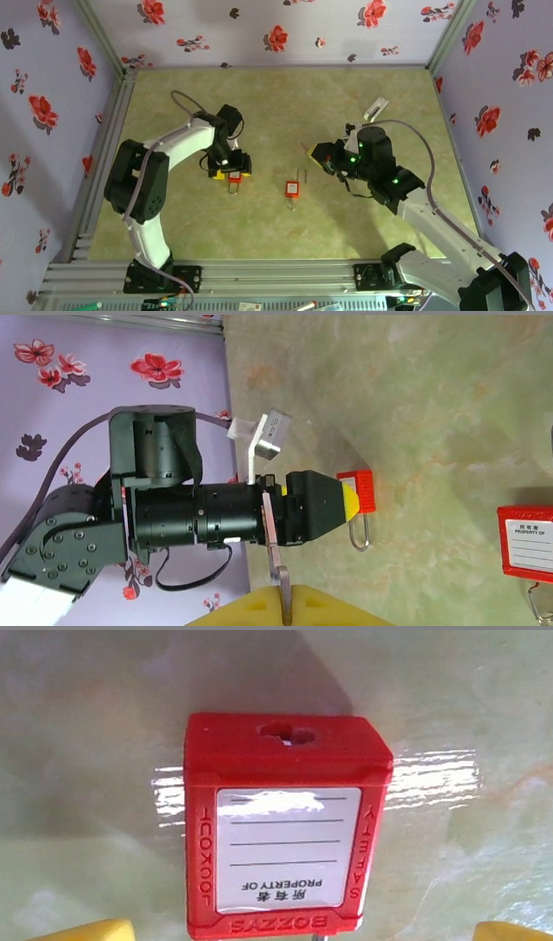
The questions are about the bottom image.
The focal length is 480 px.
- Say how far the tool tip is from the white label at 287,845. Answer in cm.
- roughly 1.5 cm
